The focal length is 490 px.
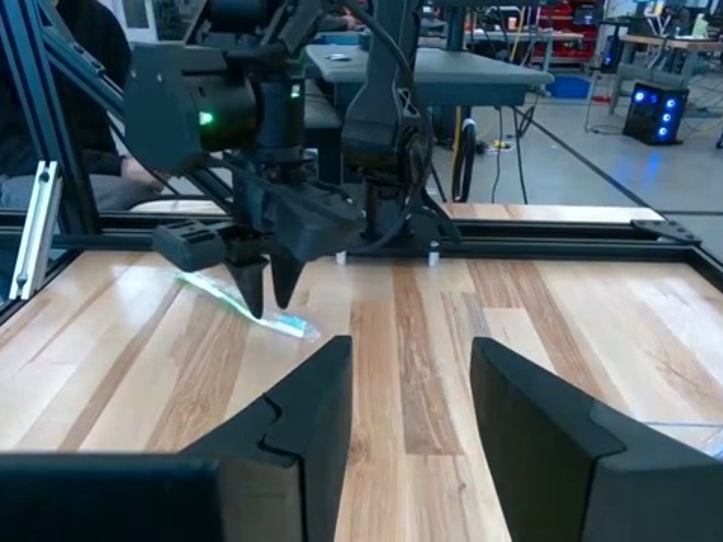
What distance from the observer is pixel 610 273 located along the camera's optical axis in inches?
21.93

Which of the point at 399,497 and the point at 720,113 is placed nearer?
the point at 399,497

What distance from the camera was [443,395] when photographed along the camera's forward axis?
1.252ft

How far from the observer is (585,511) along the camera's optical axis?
0.060m

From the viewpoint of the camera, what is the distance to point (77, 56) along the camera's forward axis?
479 millimetres

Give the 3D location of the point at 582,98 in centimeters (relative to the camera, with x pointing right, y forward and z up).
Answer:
(240.0, 526.7, 187.7)

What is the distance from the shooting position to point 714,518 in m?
0.040

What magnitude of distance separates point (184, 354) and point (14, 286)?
8.63 inches

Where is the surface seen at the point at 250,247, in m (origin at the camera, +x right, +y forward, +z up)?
(-0.087, 0.382, 0.018)

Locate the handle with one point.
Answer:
(232,297)

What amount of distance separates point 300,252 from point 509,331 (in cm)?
22.0

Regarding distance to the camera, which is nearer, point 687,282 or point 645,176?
point 687,282

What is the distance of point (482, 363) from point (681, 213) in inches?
140.37

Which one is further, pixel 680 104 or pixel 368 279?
pixel 680 104

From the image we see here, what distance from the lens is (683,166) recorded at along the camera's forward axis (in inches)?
151.33

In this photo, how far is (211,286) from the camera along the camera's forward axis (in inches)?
19.91

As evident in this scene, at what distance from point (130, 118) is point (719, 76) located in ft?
19.263

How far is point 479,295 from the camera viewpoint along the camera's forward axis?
1.672ft
